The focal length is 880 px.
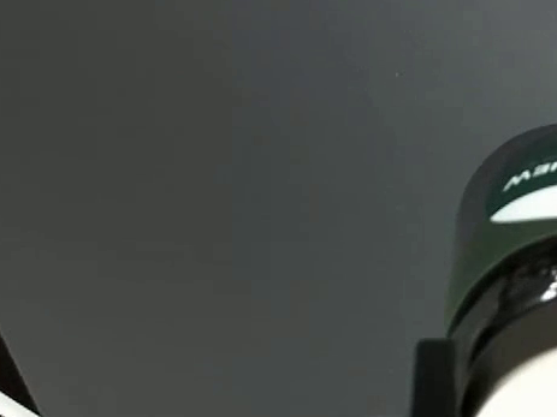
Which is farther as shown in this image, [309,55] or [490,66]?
[309,55]

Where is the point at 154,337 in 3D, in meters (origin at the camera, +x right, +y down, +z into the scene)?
(-0.085, 0.091, 0.641)

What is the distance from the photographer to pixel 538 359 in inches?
5.34

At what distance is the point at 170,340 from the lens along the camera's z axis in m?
0.637

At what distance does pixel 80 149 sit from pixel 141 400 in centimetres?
20.9

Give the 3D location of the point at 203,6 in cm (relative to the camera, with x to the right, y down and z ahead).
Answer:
(-3.6, -10.5, 49.3)

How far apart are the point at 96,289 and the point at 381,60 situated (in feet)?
0.909

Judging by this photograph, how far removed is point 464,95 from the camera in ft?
1.511

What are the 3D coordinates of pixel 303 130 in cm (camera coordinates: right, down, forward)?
(1.5, -4.4, 50.9)

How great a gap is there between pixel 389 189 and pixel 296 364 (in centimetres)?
16.3

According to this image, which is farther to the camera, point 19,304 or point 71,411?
point 71,411

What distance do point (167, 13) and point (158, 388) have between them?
0.290 metres

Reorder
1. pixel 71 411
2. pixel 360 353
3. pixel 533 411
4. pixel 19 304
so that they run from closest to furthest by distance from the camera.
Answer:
pixel 533 411
pixel 360 353
pixel 19 304
pixel 71 411

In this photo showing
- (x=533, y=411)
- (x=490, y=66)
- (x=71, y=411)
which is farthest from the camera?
(x=71, y=411)

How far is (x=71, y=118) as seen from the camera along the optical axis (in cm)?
56.6

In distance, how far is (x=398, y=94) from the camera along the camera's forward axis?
47.5 cm

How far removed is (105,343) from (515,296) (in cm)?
53.7

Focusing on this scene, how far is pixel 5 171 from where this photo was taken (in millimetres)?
609

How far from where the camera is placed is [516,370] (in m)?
0.137

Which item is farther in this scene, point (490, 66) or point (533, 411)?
point (490, 66)

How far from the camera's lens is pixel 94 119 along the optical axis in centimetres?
56.0

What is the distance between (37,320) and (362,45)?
342mm

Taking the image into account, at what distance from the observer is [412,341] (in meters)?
0.559
